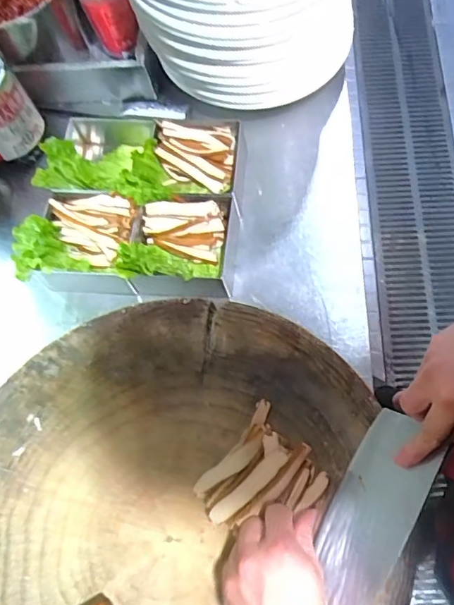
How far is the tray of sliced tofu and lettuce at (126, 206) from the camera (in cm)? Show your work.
Edges: (13, 230), (228, 230)
Actual span ≈ 28.9 cm
Span in the image = 228 - 13 = 215 px
Focal length ≈ 520 px
Distance from the camera = focal length * actual span / span in the image = 520 * 28.9 / 215 = 69.9 cm
